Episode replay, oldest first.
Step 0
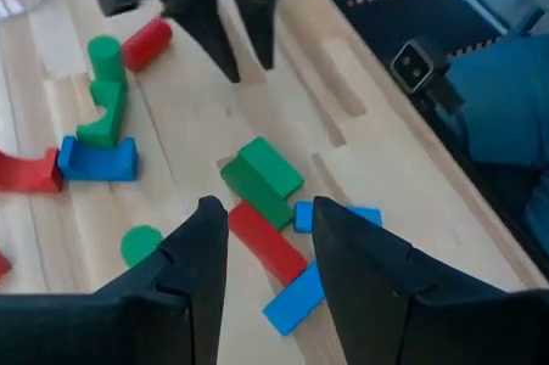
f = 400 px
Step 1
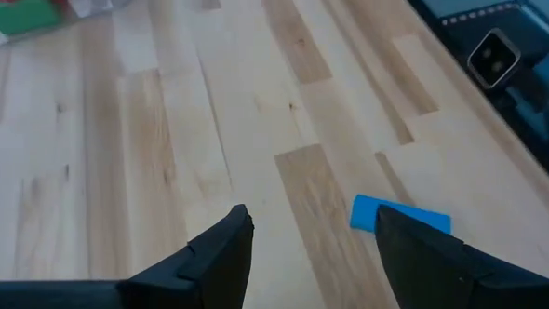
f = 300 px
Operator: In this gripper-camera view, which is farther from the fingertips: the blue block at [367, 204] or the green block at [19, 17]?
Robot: The green block
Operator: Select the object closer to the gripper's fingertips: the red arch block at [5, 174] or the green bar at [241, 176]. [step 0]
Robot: The green bar
